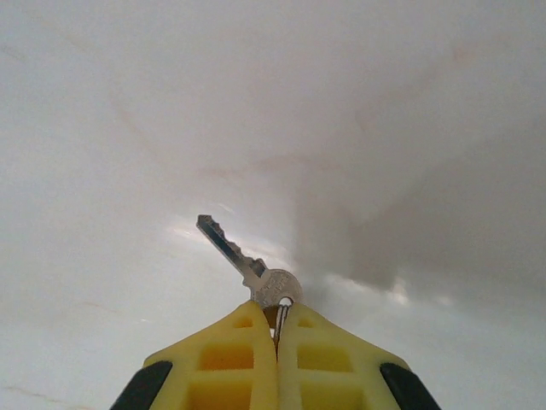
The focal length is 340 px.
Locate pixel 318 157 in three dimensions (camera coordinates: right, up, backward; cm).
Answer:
(1.5, 1.4, -10.2)

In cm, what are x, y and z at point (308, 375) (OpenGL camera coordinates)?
(0.7, -3.1, -6.0)

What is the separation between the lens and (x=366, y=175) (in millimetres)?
99

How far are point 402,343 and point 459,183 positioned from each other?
0.186ft

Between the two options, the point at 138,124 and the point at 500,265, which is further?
the point at 138,124

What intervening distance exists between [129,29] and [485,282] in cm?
13.6

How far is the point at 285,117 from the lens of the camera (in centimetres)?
10.2

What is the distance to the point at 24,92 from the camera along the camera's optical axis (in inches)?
5.07

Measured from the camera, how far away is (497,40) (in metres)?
0.081

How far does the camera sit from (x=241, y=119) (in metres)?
0.106

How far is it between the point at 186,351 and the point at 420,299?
75 mm

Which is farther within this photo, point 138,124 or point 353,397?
point 138,124

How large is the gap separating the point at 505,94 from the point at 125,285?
148mm

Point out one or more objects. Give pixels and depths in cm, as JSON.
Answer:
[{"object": "key", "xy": [243, 256], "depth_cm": 11.4}]

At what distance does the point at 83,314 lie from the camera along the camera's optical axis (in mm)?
155

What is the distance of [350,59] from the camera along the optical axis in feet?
0.301

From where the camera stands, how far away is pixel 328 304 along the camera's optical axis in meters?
0.115

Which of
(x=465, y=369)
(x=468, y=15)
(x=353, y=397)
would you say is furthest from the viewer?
(x=465, y=369)
